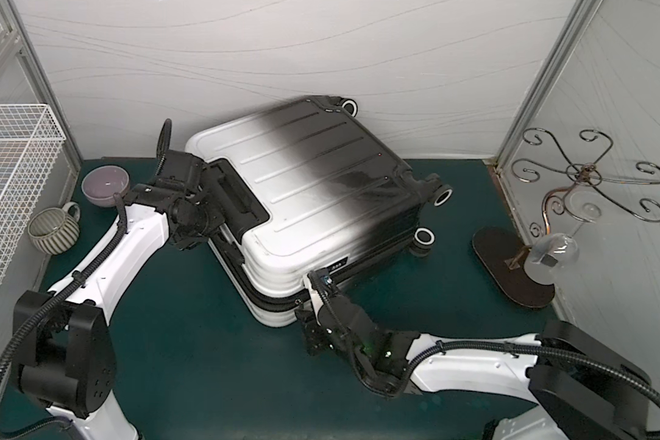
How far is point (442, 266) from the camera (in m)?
1.025
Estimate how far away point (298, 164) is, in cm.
91.4
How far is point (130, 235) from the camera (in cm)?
56.4
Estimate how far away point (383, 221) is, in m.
0.833
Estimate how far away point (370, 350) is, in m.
0.659
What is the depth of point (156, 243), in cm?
59.9
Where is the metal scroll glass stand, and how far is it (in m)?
(496, 251), 1.067 m
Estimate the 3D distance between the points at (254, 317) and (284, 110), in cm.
46.9
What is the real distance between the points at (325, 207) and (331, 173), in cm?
9.5
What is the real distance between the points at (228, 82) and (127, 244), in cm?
64.5
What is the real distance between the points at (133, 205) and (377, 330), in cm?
40.4
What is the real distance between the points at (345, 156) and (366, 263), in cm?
22.5
